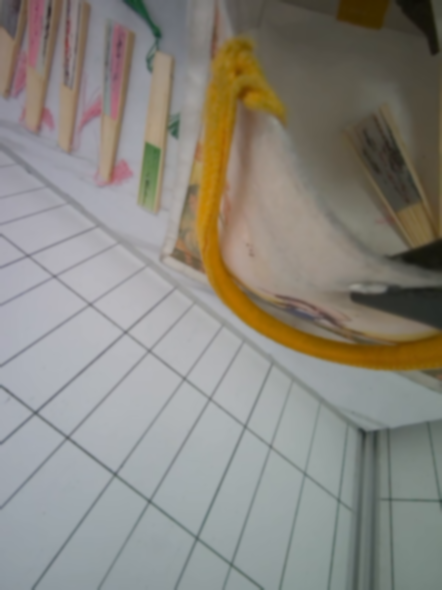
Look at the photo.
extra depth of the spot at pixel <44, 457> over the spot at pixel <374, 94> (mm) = 82
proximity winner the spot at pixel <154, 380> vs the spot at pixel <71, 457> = spot at pixel <71, 457>
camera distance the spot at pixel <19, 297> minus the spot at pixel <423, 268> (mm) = 338
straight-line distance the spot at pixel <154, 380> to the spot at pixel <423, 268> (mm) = 424
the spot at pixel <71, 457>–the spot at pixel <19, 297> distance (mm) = 251
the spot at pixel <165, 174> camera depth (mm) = 377
